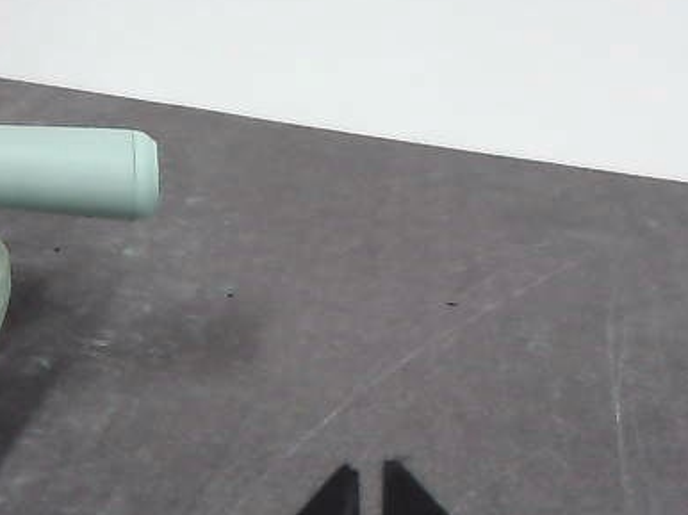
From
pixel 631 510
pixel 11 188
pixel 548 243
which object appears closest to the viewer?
pixel 11 188

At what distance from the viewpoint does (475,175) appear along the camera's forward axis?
0.673m

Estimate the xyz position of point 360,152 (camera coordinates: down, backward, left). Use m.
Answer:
(-0.089, -0.682, -0.014)

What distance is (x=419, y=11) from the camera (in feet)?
2.239

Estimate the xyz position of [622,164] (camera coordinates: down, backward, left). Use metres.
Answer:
(-0.084, -0.728, -0.253)

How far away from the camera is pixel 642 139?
71.7 centimetres

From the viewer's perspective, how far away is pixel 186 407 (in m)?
0.349

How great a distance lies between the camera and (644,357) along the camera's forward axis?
0.442 metres

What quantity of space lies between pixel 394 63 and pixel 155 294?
0.360 meters

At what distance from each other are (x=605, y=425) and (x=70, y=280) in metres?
0.283

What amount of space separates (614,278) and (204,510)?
0.338 metres

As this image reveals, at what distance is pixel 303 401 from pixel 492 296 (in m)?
0.165

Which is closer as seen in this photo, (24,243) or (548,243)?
(24,243)

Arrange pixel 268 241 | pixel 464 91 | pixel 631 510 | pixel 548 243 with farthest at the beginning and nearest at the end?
pixel 464 91, pixel 548 243, pixel 268 241, pixel 631 510

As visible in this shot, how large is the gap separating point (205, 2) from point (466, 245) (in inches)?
12.51

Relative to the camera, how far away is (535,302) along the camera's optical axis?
484 millimetres

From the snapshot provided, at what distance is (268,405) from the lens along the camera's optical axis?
1.175 feet

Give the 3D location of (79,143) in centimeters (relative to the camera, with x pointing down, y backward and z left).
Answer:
(-3.9, -28.1, 9.0)

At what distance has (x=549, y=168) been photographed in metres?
0.717

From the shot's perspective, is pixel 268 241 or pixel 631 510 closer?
pixel 631 510

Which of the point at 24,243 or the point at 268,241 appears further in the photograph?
the point at 268,241

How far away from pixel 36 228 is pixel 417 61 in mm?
363

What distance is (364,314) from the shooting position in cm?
44.2
